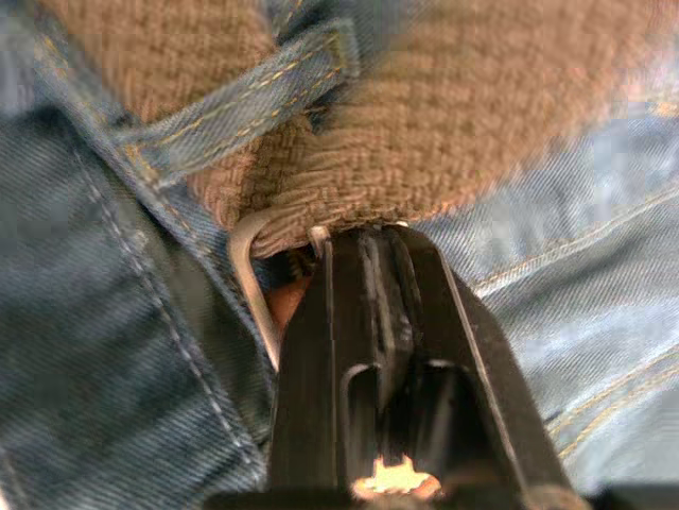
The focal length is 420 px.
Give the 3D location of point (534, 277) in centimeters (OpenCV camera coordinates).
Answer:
(5.8, 0.8, 12.3)

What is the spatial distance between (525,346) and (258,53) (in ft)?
0.336

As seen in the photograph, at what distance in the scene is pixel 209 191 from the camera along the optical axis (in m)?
0.094

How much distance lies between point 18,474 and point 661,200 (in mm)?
197

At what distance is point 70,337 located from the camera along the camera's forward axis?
94mm

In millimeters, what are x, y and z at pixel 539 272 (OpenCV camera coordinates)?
(60, 7, 123)

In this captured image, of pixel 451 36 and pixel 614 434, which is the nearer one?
pixel 451 36

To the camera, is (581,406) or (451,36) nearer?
(451,36)

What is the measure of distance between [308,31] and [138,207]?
0.057m

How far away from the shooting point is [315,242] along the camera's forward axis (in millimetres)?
87

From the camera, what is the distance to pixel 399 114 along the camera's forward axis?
72mm

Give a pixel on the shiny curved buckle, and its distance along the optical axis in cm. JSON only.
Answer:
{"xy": [251, 278], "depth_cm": 9.3}

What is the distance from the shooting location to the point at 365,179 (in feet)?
0.258

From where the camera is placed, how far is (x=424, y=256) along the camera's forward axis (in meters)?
0.073

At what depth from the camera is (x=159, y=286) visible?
0.098 meters

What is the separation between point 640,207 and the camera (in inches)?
5.47

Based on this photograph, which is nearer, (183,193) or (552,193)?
(183,193)
